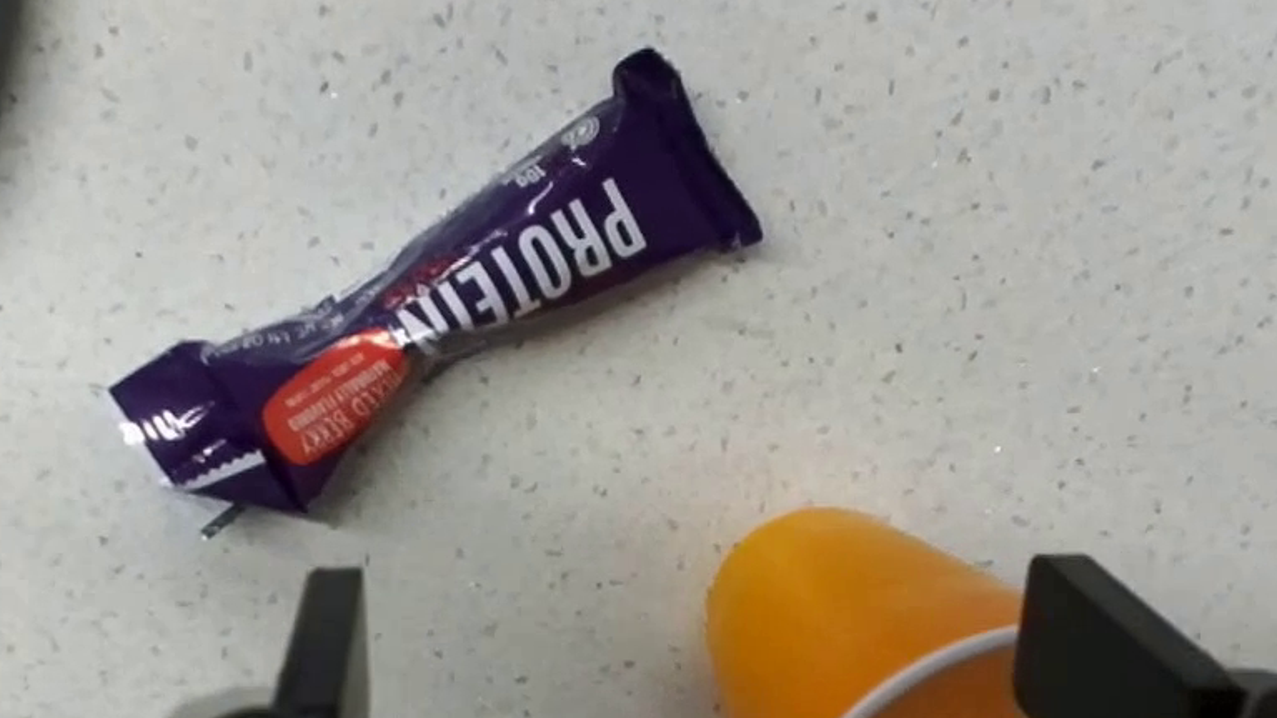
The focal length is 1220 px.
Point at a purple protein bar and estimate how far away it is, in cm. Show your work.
Pixel: (250, 408)
Edges: (160, 465), (705, 142)
Size in pixels = sqrt((705 - 160)^2 + (465 - 142)^2) = 634 px
True size: about 14.2 cm
Depth = focal length * true size / size in pixels = 1220 * 14.2 / 634 = 27.3 cm
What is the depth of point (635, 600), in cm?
31.3
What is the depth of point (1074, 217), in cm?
29.0
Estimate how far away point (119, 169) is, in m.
0.279
